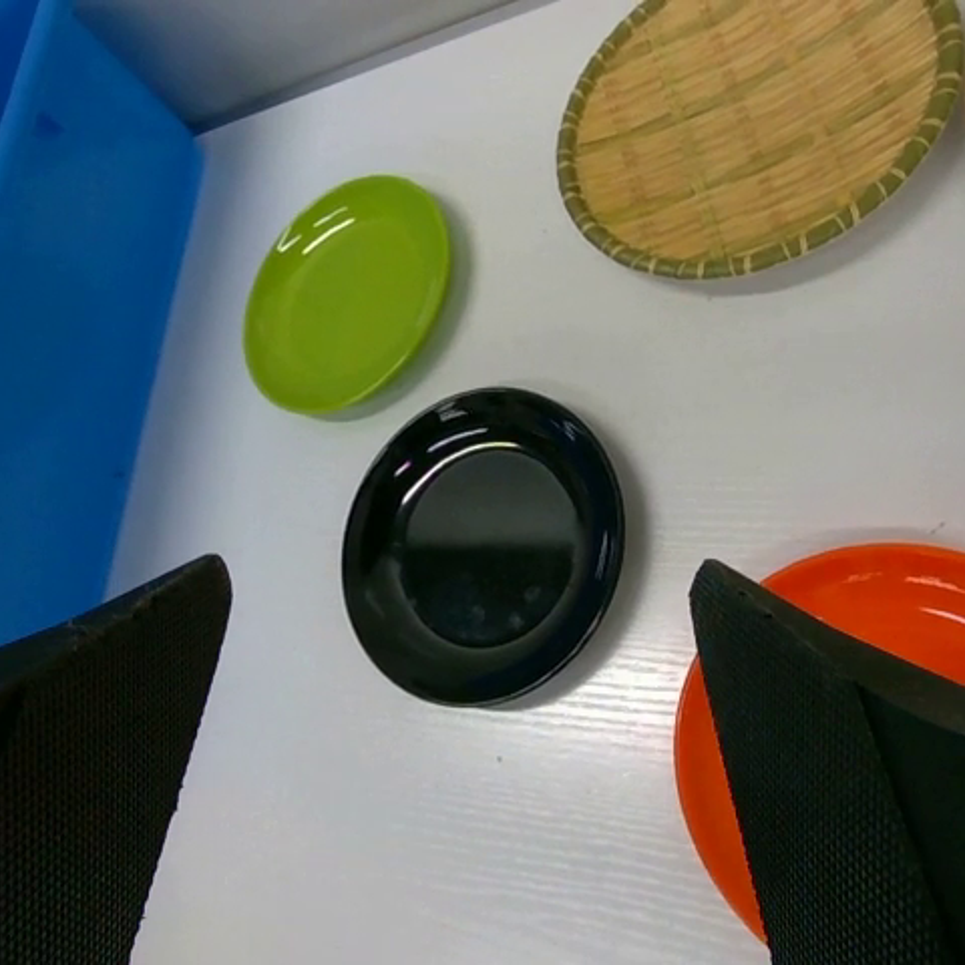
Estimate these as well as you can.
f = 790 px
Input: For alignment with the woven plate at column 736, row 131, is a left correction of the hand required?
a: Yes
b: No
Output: b
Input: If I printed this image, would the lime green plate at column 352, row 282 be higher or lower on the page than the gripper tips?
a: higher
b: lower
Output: a
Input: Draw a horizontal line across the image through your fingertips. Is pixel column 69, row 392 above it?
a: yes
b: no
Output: a
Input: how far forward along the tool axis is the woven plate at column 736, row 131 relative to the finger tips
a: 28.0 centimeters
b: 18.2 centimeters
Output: a
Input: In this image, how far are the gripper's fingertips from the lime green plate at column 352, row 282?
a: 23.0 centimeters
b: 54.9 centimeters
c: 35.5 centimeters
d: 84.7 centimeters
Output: c
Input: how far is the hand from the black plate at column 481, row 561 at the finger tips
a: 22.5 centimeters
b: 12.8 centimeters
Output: a
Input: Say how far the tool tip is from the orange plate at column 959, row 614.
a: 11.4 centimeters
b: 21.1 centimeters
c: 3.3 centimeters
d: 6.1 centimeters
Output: b
